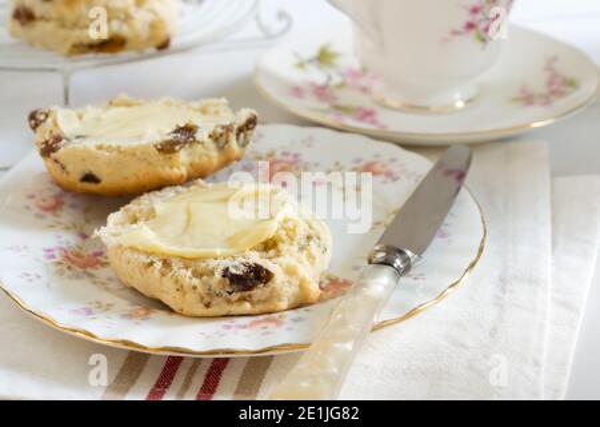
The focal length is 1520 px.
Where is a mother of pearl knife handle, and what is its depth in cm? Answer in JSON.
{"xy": [339, 339], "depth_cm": 45.4}
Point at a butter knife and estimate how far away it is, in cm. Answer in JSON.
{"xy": [376, 282], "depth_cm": 48.5}
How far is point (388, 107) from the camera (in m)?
0.658
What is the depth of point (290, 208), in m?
0.518
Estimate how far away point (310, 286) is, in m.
0.491
